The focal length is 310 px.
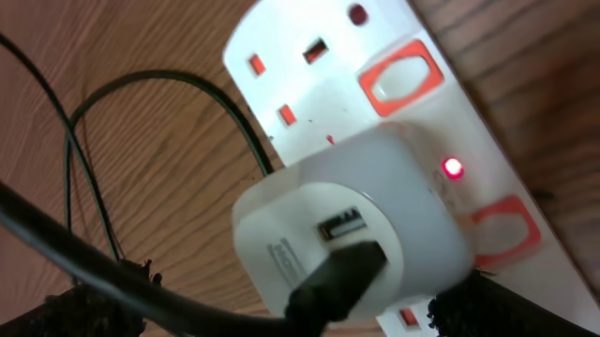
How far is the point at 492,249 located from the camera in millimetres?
91

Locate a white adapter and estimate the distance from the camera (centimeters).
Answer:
[376,196], 6.9 centimeters

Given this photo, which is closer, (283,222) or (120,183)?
(283,222)

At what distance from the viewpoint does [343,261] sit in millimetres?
68

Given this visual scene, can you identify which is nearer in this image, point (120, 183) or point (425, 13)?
point (425, 13)

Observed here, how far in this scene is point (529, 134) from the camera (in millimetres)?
100

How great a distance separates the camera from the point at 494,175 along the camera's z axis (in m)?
0.090

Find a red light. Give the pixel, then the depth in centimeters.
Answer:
[454, 168], 9.1 centimeters

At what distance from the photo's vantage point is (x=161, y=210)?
0.213m

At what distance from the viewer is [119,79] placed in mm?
196

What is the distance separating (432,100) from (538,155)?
0.142 feet

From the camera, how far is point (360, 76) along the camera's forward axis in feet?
0.317

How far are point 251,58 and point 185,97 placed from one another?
0.248ft

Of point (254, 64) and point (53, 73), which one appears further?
point (53, 73)

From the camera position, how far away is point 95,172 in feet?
0.808

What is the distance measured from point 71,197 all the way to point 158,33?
7.85 inches

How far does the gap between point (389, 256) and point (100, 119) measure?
231mm

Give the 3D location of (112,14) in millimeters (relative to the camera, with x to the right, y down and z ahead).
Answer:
(-114, -94, 185)

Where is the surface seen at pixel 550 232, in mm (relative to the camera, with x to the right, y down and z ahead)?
(76, 20, 90)
